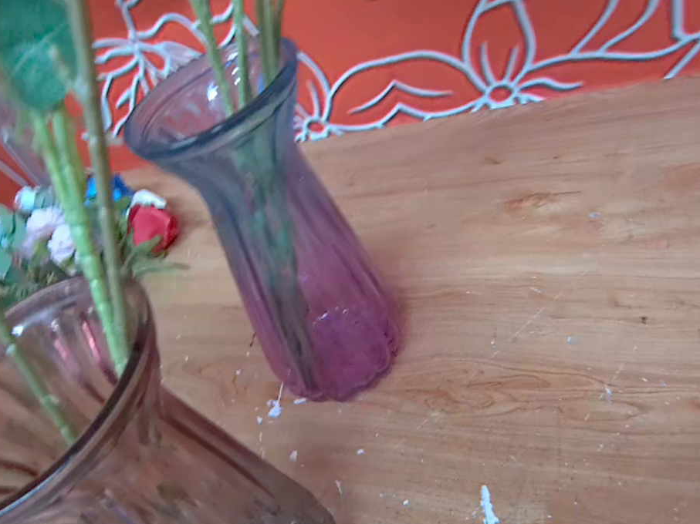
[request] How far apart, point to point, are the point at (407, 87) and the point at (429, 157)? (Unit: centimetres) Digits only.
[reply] 11.1
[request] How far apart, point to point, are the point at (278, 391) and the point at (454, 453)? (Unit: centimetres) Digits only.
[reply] 15.1
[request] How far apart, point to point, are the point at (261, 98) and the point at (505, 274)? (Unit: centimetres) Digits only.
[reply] 25.3
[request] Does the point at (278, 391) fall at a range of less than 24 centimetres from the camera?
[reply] No.
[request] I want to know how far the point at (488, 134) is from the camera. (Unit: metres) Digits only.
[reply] 0.561
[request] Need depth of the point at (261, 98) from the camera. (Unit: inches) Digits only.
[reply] 9.7
